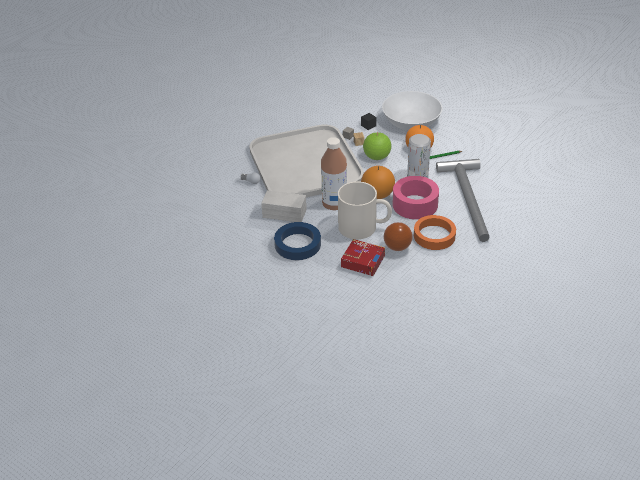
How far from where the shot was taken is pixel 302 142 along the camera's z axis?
2375 millimetres

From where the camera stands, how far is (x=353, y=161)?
2.302m

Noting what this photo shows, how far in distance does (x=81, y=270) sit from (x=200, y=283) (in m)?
0.284

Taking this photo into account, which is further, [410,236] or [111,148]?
[111,148]

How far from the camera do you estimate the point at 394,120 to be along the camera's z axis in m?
2.357

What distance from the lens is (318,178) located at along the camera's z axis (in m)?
2.253

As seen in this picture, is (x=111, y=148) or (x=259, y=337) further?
(x=111, y=148)

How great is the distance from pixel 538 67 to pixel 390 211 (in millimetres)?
888

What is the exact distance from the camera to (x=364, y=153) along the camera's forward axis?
233.5 cm

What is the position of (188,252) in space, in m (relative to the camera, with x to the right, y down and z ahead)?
(-0.307, 0.029, 2.056)

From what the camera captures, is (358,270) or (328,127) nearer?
(358,270)

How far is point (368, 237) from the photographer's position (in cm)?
208.0

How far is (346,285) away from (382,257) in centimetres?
11.6

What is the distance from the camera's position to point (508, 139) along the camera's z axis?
2366 millimetres

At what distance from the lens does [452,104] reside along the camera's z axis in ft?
8.209

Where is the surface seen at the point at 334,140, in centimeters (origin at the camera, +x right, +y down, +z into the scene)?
(3.4, -23.3, 206.2)

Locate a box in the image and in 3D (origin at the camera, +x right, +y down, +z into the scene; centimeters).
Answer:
(363, 257), at (9.8, 4.0, 198.7)

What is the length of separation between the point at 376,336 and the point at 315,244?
0.975ft
